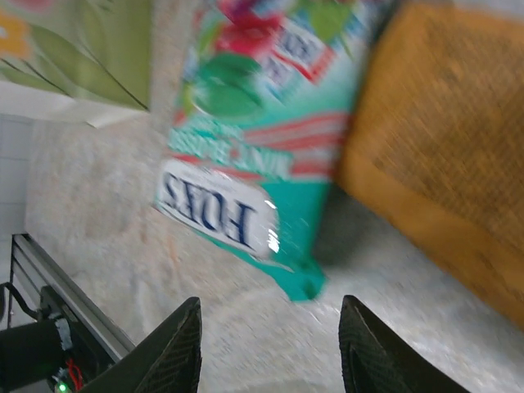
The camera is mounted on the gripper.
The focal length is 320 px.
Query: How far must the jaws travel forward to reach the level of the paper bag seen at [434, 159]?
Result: Approx. 2.6 centimeters.
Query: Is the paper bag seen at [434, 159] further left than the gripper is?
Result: No
